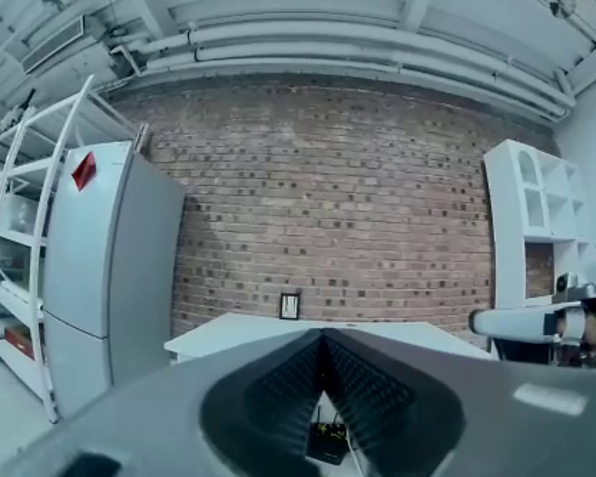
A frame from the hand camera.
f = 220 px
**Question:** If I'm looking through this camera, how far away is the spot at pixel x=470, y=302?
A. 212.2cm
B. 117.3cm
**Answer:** B

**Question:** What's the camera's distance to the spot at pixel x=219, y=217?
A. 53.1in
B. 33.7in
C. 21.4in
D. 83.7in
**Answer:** A

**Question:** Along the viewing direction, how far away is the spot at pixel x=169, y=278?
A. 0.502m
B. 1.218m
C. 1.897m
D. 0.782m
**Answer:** B

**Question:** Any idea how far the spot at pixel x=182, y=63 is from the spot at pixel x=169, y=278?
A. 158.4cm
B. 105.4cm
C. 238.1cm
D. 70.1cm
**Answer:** A

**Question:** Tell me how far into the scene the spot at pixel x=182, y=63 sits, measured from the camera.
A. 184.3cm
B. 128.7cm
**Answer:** B

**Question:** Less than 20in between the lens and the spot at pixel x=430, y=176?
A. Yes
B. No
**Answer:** B

